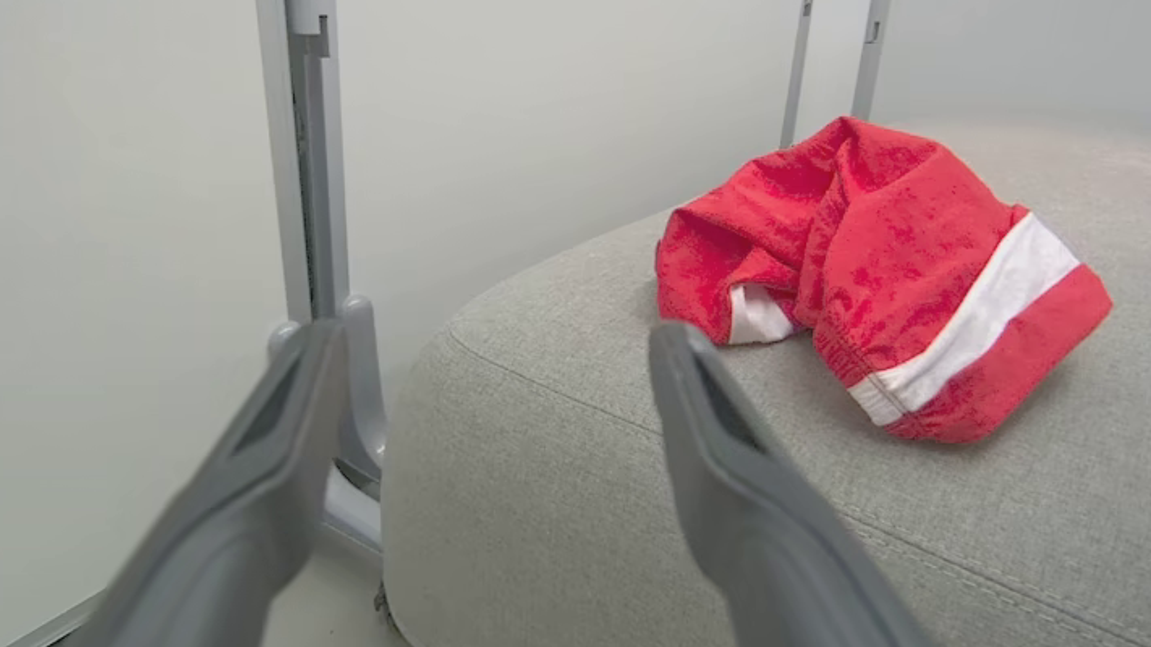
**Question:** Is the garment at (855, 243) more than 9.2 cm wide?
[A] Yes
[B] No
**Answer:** A

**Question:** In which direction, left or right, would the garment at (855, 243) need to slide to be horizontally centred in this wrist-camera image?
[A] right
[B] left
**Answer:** B

